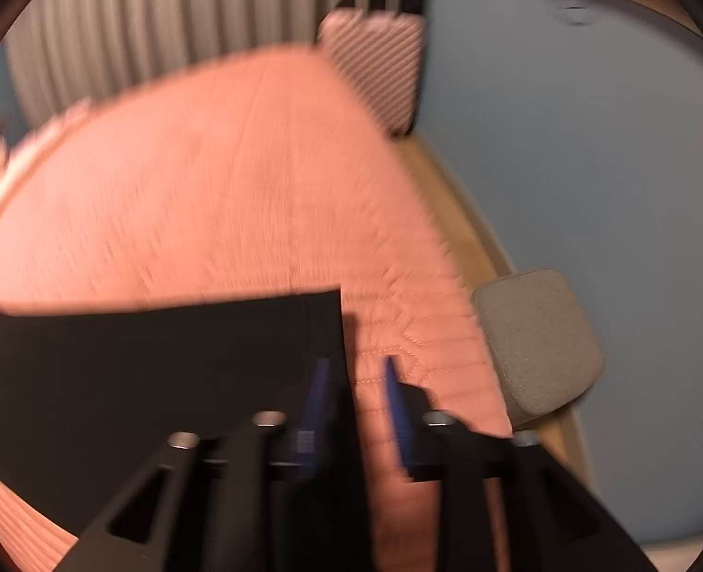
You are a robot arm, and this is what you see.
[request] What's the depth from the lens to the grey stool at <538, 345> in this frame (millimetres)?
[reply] 465 millimetres
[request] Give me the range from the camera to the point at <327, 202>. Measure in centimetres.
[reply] 28.5 centimetres
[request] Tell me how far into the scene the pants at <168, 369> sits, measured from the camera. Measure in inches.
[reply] 6.7 inches
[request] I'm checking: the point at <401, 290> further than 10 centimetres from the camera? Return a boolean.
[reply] true
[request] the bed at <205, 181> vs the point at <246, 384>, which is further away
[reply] the bed at <205, 181>
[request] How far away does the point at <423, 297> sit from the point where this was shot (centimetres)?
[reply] 22.6 centimetres
